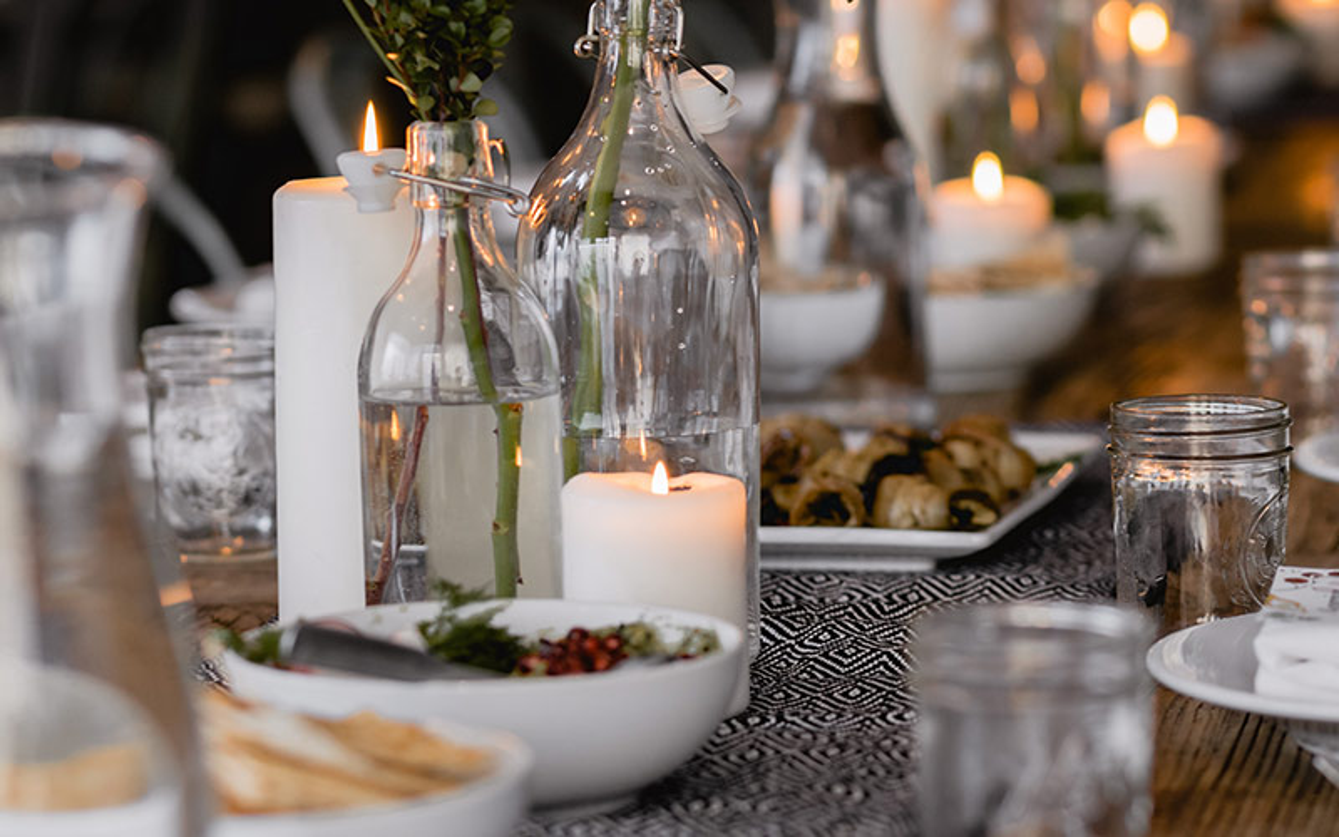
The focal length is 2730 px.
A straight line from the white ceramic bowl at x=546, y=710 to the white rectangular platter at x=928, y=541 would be 0.4 meters long.
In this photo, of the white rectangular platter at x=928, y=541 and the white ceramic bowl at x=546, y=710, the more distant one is the white rectangular platter.
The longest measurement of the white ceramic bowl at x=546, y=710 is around 0.2 meters.
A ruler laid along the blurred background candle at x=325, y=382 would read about 0.2 meters.
